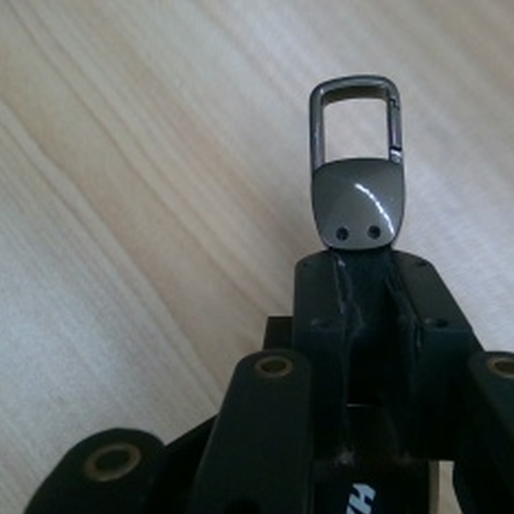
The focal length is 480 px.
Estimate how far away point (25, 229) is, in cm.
14.3
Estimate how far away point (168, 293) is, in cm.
14.1
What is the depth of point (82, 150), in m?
0.146
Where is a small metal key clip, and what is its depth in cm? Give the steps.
Position in the image: (356, 185)
Edge pixels: (353, 78), (360, 249)
Apparent span = sqrt((360 - 353)^2 + (249 - 78)^2) = 171 px
Physical span ≈ 3.3 cm
Depth = focal length * physical span / apparent span = 480 * 3.3 / 171 = 9.3 cm
